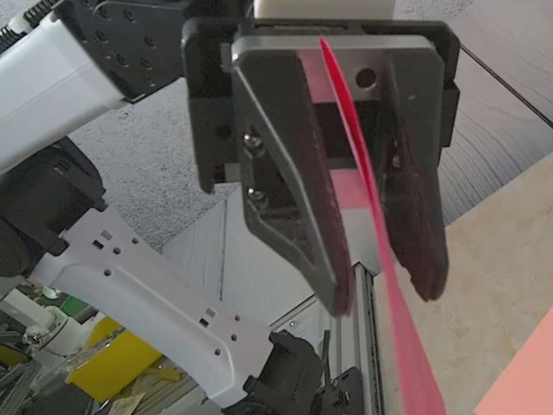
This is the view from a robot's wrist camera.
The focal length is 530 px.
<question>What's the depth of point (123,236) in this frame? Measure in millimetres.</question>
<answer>491 millimetres</answer>
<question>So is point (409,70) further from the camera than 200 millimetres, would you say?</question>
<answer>No</answer>
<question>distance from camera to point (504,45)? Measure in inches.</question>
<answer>24.5 inches</answer>
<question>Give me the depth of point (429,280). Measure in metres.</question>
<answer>0.155 metres</answer>
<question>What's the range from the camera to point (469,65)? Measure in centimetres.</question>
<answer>64.0 centimetres</answer>
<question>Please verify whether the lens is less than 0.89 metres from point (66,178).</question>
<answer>Yes</answer>
